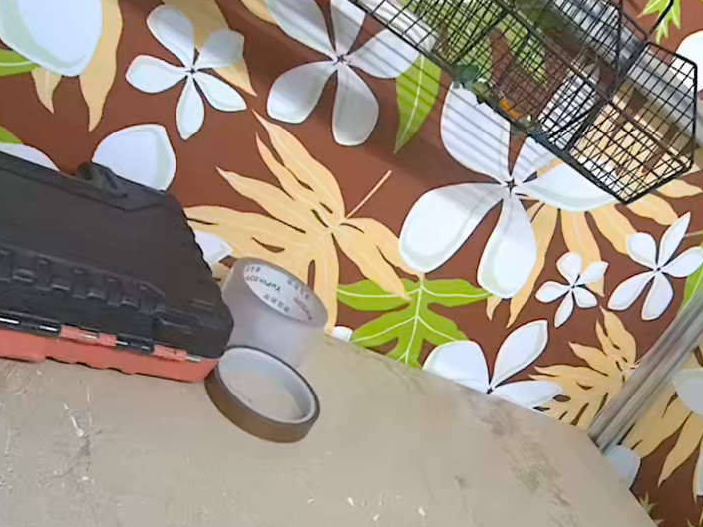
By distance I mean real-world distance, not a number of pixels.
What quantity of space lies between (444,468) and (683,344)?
48.2cm

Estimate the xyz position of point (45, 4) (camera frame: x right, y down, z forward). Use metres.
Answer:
(-0.226, -0.180, 0.544)

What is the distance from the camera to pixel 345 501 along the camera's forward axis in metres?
0.484

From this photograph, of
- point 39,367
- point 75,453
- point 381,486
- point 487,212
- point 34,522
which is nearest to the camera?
point 34,522

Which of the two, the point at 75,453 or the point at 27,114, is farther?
the point at 27,114

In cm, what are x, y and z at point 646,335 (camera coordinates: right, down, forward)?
(41.6, 9.5, 90.0)

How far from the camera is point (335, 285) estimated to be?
2.385 feet

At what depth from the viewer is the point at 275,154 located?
644 mm

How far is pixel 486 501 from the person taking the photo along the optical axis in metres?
0.592

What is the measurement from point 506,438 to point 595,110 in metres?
0.345

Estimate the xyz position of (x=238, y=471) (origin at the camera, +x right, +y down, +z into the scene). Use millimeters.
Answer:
(-74, 132, 451)

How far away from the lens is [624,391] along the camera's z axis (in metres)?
0.932

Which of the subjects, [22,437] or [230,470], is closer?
[22,437]

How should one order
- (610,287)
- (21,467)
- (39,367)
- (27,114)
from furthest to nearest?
(610,287) > (27,114) > (39,367) > (21,467)

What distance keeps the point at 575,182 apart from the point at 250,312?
403mm

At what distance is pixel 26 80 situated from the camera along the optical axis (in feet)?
1.850

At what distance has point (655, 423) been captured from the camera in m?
0.909

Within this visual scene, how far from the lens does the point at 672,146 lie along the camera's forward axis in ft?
2.456

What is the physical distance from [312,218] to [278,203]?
0.038 meters

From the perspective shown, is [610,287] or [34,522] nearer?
[34,522]

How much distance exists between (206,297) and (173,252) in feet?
0.181

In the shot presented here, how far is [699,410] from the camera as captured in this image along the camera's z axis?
0.860 meters

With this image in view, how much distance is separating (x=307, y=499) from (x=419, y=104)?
36.9 cm
